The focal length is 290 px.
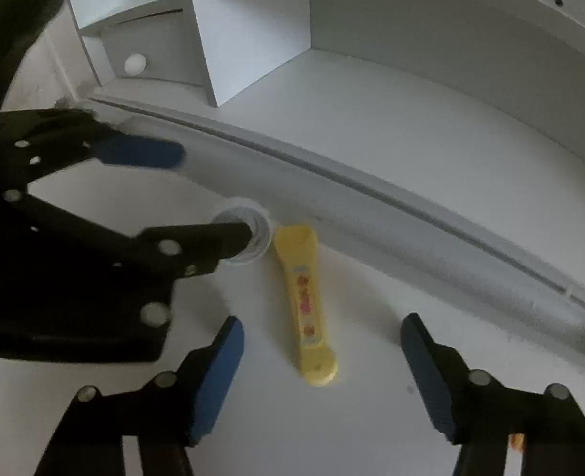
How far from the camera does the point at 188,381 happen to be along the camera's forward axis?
3.45 inches

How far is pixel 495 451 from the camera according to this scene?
0.04 m

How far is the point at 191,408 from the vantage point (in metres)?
0.07

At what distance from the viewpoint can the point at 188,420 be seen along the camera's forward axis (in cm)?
6.8

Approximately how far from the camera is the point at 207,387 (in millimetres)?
90
